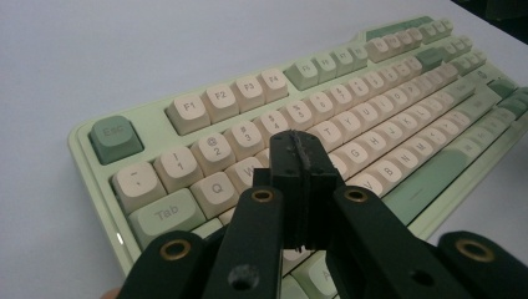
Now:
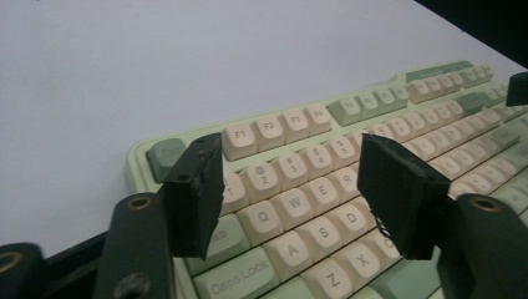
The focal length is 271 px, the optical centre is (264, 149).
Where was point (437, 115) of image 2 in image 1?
[396, 72]
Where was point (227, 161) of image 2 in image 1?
[178, 135]
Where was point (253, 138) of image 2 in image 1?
[204, 109]
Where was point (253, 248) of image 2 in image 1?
[209, 220]
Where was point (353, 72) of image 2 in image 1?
[315, 35]
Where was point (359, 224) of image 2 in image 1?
hidden
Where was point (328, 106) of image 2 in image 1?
[284, 71]
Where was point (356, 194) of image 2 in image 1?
hidden
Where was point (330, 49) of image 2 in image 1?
[291, 12]
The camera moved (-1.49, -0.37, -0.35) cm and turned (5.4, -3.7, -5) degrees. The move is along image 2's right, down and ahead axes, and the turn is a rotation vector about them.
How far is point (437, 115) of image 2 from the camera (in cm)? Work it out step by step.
Same point in image 1: (396, 72)
Lens distortion: small
With the camera's turn undone = (396, 72) rotated by (-5.4, 3.7, 5) degrees = (421, 109)
Shift in x = 421 − 437 = -16 px
Pixels from centre = 421 − 264 = 157 px
Depth = (focal length × move right − pixels from centre × move ahead) ÷ shift = (271 × (-1.49) − 157 × (-0.35)) ÷ (-16) = (-403.79 − (-54.95)) ÷ (-16) = -348.84 ÷ (-16) = 21.8 cm
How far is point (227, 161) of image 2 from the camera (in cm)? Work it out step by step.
Same point in image 1: (178, 135)
Lens distortion: small
With the camera's turn undone = (178, 135) rotated by (-5.4, 3.7, 5) degrees = (197, 154)
Shift in x = 197 − 227 = -30 px
Pixels from centre = 197 − 264 = -67 px
Depth = (focal length × move right − pixels from centre × move ahead) ÷ shift = (271 × (-1.49) − (-67) × (-0.35)) ÷ (-30) = (-403.79 − 23.45) ÷ (-30) = -427.24 ÷ (-30) = 14.2 cm
